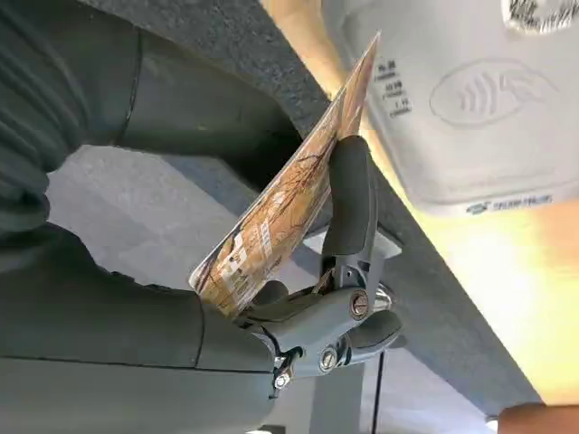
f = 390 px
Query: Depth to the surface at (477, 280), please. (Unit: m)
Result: ~0.279 m
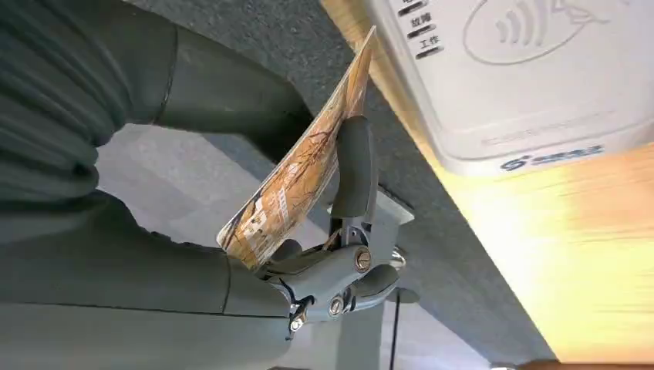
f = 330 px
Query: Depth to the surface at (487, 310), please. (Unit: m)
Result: ~2.301 m
